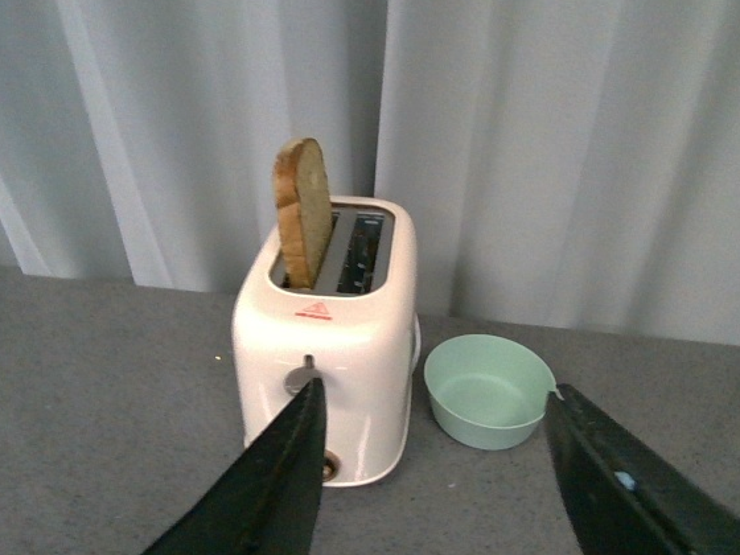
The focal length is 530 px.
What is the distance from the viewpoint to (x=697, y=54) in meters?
0.456

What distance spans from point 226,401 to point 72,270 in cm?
32.0

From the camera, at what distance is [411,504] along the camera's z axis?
0.419m

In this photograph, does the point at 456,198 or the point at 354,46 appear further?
the point at 456,198

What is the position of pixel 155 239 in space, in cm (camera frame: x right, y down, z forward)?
(-24.7, -4.3, 61.3)

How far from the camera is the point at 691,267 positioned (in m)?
0.560

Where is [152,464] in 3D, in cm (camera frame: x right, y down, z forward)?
(-18.3, 15.8, 44.5)

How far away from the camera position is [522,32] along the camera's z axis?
1.498ft

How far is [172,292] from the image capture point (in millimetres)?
670

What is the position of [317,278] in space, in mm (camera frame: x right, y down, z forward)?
(-41, 1, 422)

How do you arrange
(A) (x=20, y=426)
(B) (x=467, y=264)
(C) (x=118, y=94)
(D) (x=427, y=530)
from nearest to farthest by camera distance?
(D) (x=427, y=530) < (A) (x=20, y=426) < (C) (x=118, y=94) < (B) (x=467, y=264)

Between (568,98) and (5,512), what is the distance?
0.575m

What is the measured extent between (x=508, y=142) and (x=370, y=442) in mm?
310

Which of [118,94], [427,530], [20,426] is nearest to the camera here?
[427,530]

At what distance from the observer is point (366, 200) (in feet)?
1.737

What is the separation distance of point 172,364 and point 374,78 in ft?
1.160

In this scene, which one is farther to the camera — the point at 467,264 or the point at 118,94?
the point at 467,264

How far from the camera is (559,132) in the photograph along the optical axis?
0.491 m

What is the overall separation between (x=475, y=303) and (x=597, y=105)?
0.254m

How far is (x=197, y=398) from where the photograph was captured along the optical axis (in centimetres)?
51.4

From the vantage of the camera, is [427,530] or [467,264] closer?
[427,530]

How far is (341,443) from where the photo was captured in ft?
1.257

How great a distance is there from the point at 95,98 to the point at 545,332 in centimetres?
54.6
